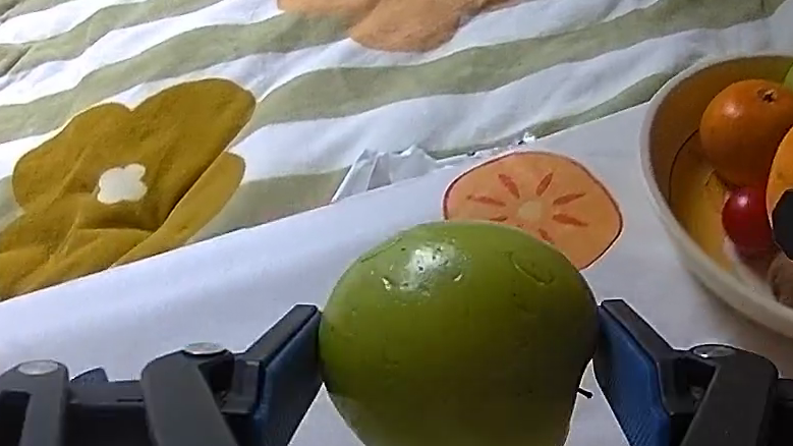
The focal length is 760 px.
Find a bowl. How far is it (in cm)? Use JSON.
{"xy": [696, 198], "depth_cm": 36.0}
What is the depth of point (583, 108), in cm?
71.1
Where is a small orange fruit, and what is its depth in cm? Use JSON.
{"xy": [747, 119], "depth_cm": 34.5}
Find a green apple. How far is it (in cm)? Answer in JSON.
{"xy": [459, 335], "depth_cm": 12.2}
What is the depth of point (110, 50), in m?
0.81
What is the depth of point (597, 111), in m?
0.71
